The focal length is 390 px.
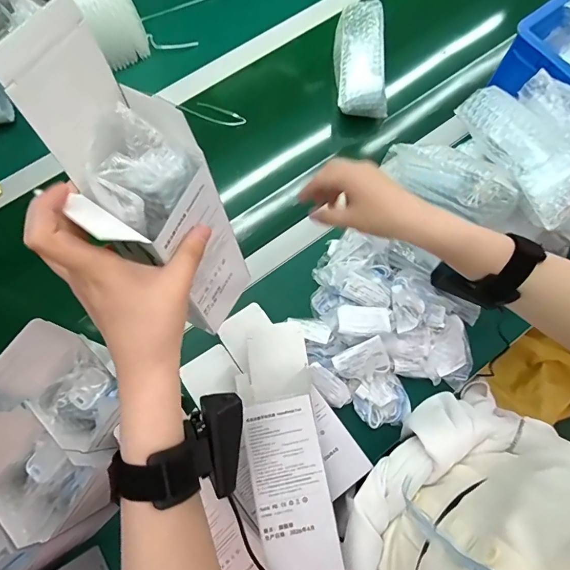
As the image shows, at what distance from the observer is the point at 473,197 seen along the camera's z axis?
473mm

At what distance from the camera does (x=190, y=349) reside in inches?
20.26

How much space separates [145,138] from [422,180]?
0.393m

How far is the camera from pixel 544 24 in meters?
0.572

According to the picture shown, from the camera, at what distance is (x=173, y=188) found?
10.16 inches

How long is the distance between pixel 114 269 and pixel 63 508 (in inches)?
11.70

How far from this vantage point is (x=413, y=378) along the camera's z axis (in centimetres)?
54.7

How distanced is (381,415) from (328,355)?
105mm

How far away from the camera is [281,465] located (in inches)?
14.66

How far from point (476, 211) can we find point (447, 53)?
111.6cm

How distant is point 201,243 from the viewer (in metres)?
0.267

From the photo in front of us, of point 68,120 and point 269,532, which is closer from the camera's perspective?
point 68,120

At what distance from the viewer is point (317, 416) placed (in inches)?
17.89

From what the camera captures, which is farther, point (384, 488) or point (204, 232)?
point (384, 488)

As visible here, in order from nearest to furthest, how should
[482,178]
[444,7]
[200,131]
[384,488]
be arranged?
[384,488] → [482,178] → [200,131] → [444,7]

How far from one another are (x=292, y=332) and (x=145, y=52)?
0.589 m

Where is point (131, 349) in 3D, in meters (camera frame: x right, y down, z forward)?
(-0.094, 0.039, 0.238)

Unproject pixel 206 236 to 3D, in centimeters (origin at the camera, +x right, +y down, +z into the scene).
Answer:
(-5.5, -3.3, 27.3)

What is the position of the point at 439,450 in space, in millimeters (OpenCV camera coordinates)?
(156, 167, 392)

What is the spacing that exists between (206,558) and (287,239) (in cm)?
49.6

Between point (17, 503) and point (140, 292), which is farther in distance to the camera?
point (17, 503)

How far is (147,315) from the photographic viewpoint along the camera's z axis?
0.782 ft

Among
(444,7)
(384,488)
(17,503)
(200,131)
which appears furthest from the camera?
(444,7)
